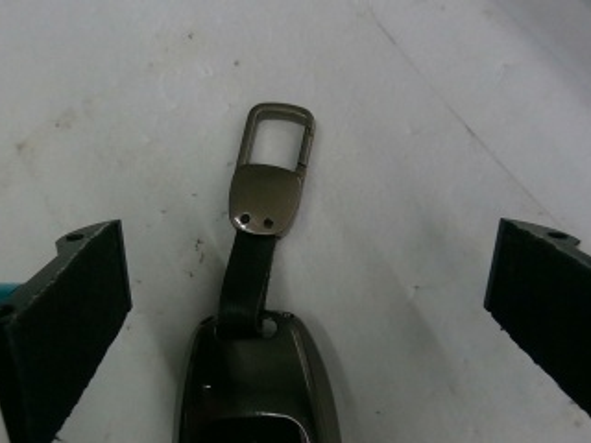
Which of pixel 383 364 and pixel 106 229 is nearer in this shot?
pixel 106 229

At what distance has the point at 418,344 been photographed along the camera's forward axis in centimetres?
11.4

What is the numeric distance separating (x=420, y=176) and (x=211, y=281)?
7.0cm

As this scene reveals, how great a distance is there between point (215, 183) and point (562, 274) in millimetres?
91

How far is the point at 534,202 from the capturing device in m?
0.121

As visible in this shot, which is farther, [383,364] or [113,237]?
[383,364]

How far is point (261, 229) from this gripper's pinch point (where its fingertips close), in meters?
0.010

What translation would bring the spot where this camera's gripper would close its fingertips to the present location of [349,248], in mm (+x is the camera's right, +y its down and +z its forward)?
(16, 1, 7)

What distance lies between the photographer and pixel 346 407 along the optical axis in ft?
0.362

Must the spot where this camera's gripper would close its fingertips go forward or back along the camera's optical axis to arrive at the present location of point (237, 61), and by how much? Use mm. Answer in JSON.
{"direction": "forward", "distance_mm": 21}

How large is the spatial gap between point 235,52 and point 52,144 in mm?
70

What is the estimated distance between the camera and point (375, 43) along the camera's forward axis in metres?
0.134

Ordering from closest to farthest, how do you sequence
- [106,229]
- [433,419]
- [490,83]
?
[106,229] < [433,419] < [490,83]

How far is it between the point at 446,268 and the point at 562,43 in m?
0.082

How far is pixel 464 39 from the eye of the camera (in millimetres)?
133

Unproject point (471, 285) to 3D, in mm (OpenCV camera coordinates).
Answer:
(49, 18, 117)

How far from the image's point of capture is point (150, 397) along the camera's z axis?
0.112 m

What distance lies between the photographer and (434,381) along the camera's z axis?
0.366 ft

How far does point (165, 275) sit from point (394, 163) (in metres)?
0.078

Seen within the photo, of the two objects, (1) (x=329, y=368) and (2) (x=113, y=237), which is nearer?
(2) (x=113, y=237)

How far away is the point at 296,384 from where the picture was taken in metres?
0.094

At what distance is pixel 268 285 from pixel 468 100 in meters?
0.084

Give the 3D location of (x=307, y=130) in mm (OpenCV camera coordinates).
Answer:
(3, -28, 123)

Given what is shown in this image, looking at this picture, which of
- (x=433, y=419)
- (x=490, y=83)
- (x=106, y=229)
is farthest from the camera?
(x=490, y=83)

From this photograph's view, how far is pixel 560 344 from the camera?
3.08 inches

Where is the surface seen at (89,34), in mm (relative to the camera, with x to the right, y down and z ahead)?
(-74, -68, 139)

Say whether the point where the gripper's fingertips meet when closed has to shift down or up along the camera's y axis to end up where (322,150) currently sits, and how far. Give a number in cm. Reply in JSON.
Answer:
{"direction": "up", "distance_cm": 2.9}
